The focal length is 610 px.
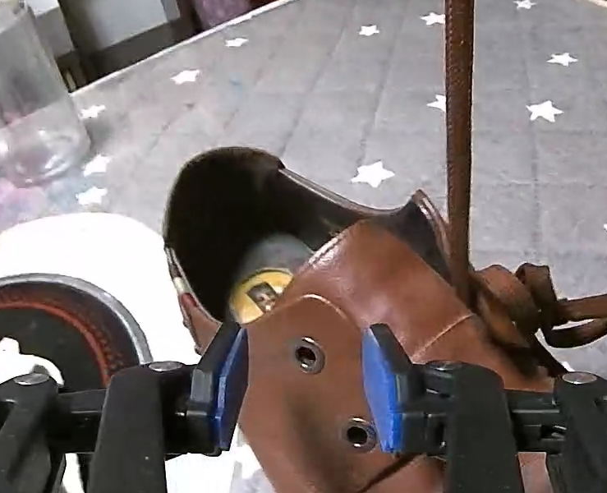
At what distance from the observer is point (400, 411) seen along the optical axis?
0.112 metres

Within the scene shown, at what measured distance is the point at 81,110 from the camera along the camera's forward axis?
21.74 inches

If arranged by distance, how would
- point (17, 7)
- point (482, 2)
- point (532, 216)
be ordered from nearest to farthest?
point (532, 216), point (17, 7), point (482, 2)

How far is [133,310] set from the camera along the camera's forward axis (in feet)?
1.134

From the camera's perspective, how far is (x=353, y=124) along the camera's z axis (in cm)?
43.5

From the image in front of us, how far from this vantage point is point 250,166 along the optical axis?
0.273 metres

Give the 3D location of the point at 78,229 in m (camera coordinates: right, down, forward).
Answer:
(-0.159, -0.010, 0.414)

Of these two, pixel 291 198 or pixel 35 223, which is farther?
pixel 35 223

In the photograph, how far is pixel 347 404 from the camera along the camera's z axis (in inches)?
7.68

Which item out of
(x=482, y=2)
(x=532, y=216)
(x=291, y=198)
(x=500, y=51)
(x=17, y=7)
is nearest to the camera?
(x=291, y=198)

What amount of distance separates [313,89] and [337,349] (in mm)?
325

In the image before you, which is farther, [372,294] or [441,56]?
[441,56]

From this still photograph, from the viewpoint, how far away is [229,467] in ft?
0.848

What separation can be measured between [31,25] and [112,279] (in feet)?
0.721

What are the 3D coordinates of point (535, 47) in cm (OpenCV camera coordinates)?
(19.2, -16.2, 46.3)

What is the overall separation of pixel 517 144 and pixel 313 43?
0.243 meters

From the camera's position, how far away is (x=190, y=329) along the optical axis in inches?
9.96

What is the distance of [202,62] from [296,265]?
0.347m

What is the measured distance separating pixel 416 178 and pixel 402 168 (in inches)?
0.59

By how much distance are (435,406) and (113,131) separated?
456mm

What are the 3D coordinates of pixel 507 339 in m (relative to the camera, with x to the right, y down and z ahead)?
(0.068, 0.032, 0.196)

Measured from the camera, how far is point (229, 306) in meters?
0.281

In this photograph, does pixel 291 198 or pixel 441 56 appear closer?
pixel 291 198
